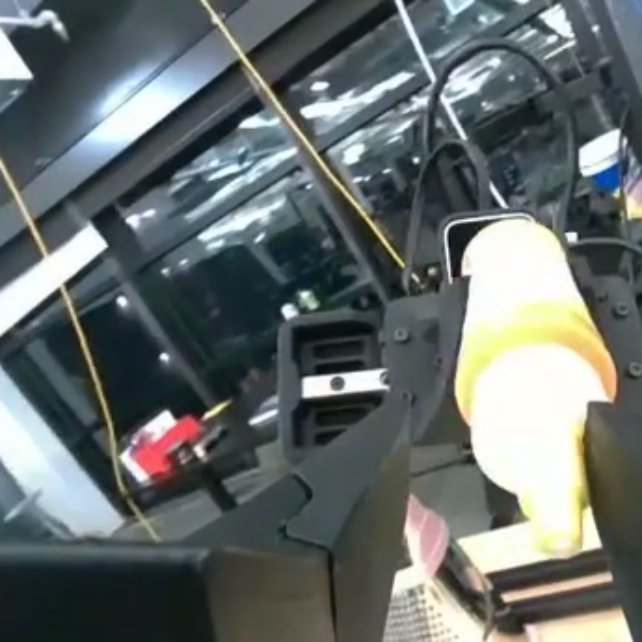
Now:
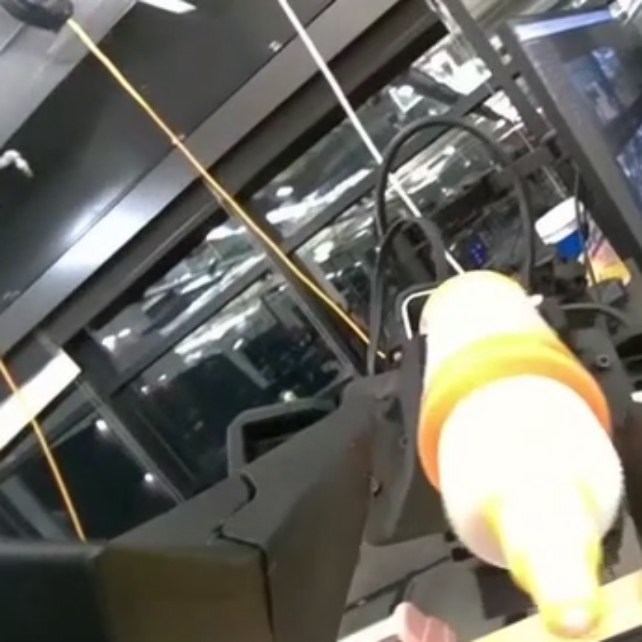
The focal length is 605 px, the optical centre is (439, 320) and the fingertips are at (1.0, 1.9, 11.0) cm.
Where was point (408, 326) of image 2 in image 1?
[448, 256]
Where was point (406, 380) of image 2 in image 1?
[446, 314]
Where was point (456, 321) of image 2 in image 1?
[498, 271]
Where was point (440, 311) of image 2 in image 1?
[482, 257]
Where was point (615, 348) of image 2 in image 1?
[635, 297]
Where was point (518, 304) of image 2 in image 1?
[554, 261]
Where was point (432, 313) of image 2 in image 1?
[475, 255]
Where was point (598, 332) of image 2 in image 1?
[621, 279]
